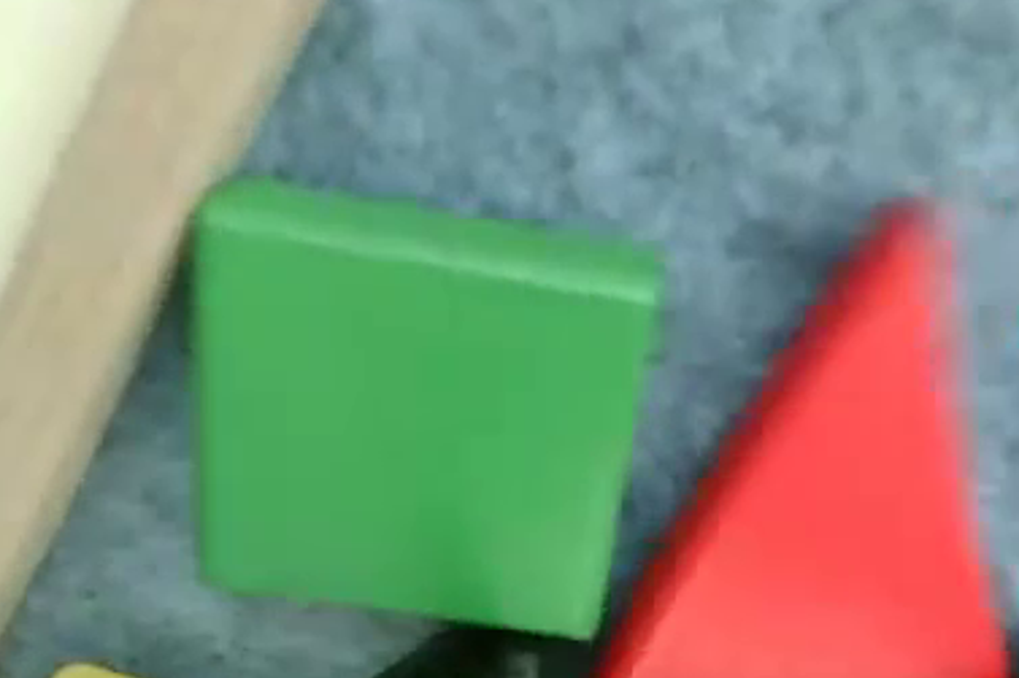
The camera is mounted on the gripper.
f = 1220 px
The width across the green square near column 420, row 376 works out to 3.2cm.
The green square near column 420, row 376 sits 8.9cm from the camera.
